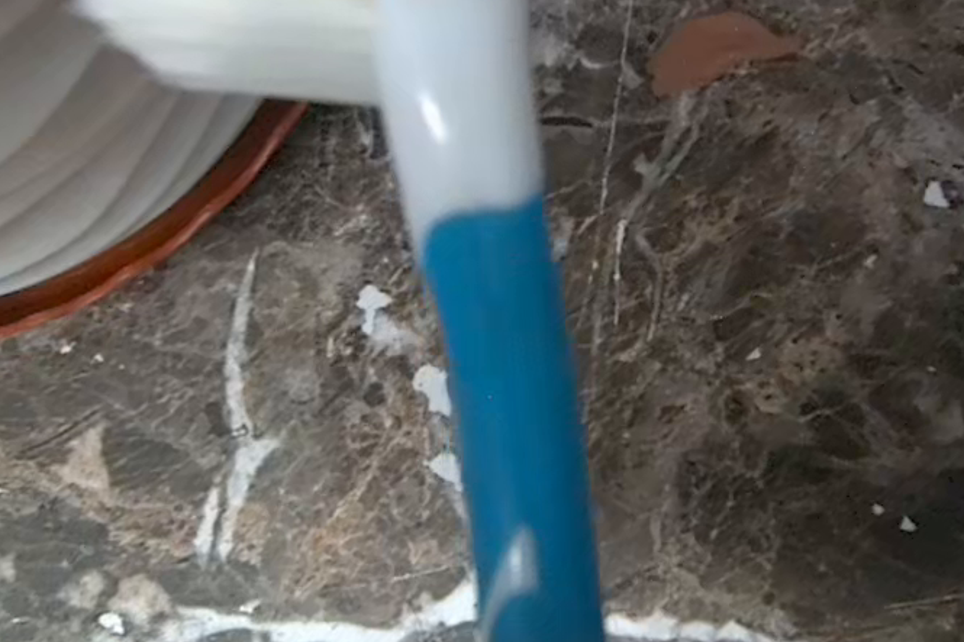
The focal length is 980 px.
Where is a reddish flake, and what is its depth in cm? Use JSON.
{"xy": [719, 52], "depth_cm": 25.9}
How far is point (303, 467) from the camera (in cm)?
24.4
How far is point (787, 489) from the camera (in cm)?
24.6
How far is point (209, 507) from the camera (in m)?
0.242
